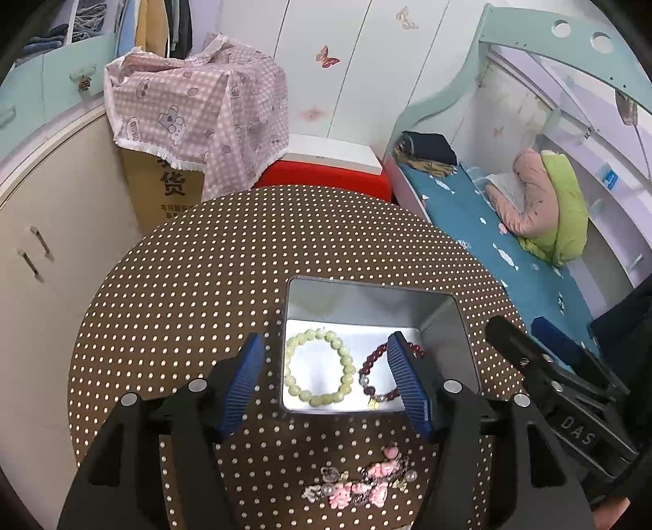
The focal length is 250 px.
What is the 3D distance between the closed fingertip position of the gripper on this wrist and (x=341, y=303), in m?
0.08

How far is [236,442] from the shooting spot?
152 mm

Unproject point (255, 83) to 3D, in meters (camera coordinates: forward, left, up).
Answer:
(0.667, 0.251, 0.664)

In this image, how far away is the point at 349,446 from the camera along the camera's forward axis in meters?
0.17

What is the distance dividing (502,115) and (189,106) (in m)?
1.80

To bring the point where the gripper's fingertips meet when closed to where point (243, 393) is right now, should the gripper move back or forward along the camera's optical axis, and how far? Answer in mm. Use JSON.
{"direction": "back", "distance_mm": 45}

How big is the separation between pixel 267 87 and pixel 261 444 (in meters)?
1.13

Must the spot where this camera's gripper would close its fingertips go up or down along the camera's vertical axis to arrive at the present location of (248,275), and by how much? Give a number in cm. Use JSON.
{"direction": "up", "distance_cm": 3.4}

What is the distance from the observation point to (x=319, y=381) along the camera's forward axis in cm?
19.8

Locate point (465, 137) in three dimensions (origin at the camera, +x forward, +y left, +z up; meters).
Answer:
(1.327, -0.918, 0.915)

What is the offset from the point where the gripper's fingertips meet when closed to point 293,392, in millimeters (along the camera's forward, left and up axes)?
(56, 28, -61)

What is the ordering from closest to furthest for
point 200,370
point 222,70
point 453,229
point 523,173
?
point 200,370 → point 222,70 → point 453,229 → point 523,173

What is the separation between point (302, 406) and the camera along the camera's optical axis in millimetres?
183

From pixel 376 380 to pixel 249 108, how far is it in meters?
0.87

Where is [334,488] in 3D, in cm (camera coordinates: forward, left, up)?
(14.0, -0.5, -16.2)

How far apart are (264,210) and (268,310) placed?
15.3 centimetres

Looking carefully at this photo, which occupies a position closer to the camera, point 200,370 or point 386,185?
point 200,370

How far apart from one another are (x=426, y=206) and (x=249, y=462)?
1119 millimetres

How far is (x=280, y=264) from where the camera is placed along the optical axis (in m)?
0.27

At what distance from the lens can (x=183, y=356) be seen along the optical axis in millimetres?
184

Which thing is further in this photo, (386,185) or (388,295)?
(386,185)

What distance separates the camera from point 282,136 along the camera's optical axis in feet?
3.65

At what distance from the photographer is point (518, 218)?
1059mm

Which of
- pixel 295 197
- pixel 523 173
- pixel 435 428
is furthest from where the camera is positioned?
pixel 523 173

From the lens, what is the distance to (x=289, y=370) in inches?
7.79

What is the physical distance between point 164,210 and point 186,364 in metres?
0.90

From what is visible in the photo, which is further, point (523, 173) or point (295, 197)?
point (523, 173)
